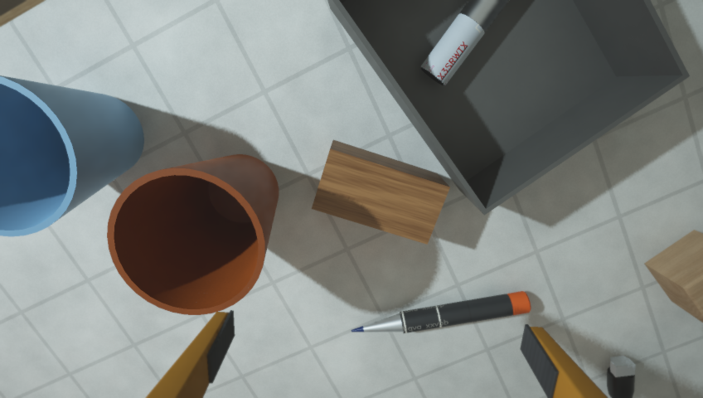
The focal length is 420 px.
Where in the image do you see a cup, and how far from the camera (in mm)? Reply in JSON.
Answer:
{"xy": [195, 233], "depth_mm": 244}

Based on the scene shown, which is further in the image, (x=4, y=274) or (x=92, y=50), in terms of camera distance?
(x=4, y=274)

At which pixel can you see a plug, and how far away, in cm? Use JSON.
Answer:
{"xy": [621, 377], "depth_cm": 29.9}

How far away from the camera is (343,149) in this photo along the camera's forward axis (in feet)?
0.79

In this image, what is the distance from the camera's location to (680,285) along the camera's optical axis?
256 millimetres

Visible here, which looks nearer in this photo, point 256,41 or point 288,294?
point 256,41

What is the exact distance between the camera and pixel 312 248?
0.29m

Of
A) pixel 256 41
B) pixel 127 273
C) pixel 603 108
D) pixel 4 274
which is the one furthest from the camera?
pixel 4 274

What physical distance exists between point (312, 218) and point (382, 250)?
0.05 m

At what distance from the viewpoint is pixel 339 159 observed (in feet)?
0.76

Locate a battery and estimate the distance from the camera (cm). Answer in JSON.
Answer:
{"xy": [461, 38], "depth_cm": 23.0}

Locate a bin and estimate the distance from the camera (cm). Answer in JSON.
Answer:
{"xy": [516, 81], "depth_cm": 25.4}

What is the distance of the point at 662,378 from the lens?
0.31 m

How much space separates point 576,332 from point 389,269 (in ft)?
0.48

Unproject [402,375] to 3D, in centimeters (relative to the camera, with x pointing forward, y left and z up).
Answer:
(31.4, -3.8, -13.3)

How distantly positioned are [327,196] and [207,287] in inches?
3.14

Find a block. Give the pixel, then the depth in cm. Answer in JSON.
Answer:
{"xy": [380, 192], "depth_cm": 23.7}

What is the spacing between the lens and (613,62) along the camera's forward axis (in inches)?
9.65

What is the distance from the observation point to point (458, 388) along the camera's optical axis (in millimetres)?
317

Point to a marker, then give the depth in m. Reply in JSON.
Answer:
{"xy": [452, 313], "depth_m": 0.285}

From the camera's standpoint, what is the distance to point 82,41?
0.824 ft

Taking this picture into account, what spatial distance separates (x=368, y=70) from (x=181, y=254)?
15.2cm

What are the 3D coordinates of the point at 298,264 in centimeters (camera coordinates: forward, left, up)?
(29.0, 3.7, -4.5)
